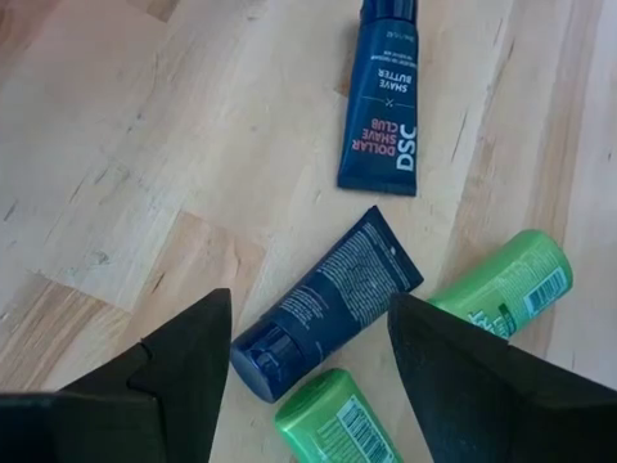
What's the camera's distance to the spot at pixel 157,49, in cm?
Around 18.7cm
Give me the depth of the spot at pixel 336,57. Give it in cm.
Around 22.4cm
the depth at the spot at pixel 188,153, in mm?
Around 183mm
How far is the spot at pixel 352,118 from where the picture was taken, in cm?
Around 21.2cm
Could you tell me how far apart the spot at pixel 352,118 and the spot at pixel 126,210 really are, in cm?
Around 11.7cm
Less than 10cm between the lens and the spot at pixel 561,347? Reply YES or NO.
NO
